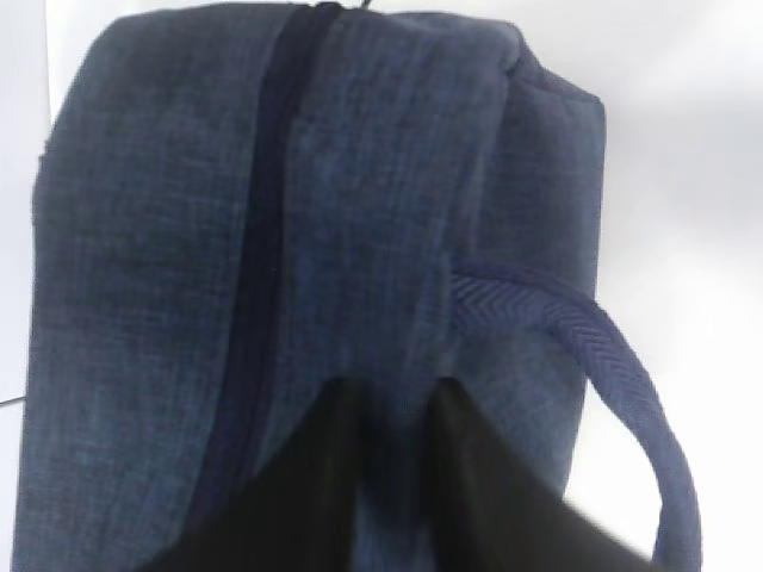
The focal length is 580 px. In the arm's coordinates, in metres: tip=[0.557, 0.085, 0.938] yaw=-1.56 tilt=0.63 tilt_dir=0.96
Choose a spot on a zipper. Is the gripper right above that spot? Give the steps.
Zipper: pixel (259, 237)
Where the gripper would land: (551, 355)
Gap right in the picture ≈ -0.021 m
Gap up in the picture ≈ 0.038 m
Picture right, in the arm's axes = (cos(yaw), sin(yaw)) = (cos(-1.56), sin(-1.56)) = (0.011, -1.000)
Picture up, in the arm's axes = (-sin(yaw), cos(yaw)) = (1.000, 0.011)
Move = gap right × picture right + gap up × picture up = -0.021 × (0.011, -1.000) + 0.038 × (1.000, 0.011) = (0.038, 0.021) m
Target = tip + move = (0.557, 0.085) + (0.038, 0.021) = (0.595, 0.106) m
Distance to move = √(0.038² + 0.021²) = 0.043 m
Lined up (within 0.02 m)? 0.043 ≥ 0.02, so no
